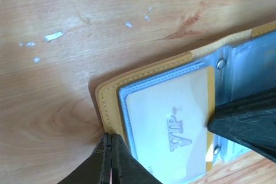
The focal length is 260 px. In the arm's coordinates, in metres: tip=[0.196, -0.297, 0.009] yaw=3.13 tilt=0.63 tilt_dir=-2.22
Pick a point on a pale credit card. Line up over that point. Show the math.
Pale credit card: pixel (165, 124)
Where the gripper would land: (108, 136)
Error right in the picture ≈ 0.032 m
Error up in the picture ≈ 0.006 m
Picture right, in the arm's axes = (cos(yaw), sin(yaw)) = (cos(3.13), sin(3.13)) = (-1.000, 0.012)
Picture up, in the arm's axes = (-sin(yaw), cos(yaw)) = (-0.012, -1.000)
Move = error right · picture right + error up · picture up = 0.032 · (-1.000, 0.012) + 0.006 · (-0.012, -1.000) = (-0.032, -0.006) m
Target = tip + move = (0.196, -0.297) + (-0.032, -0.006) = (0.164, -0.303) m
Length of the move = √((-0.032)² + (-0.006)²) = 0.033 m
Already lined up (within 0.02 m)? 0.033 ≥ 0.02, so no
